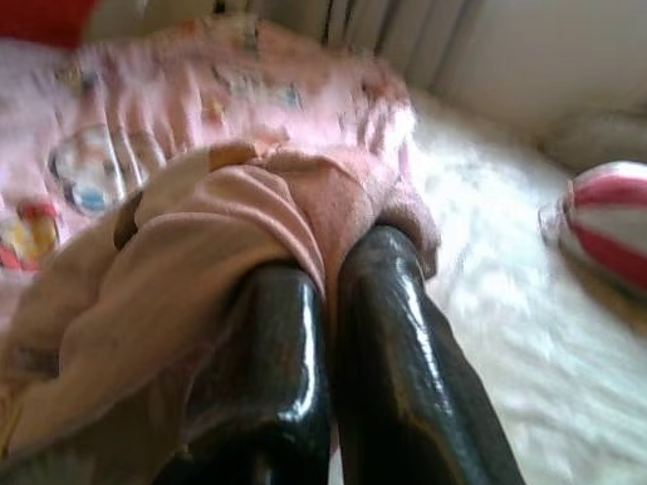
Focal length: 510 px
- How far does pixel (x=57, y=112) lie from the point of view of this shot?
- 73.4 cm
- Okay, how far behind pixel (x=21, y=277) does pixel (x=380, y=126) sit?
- 66.7 cm
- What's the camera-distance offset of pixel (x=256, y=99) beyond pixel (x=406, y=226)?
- 95.5 cm
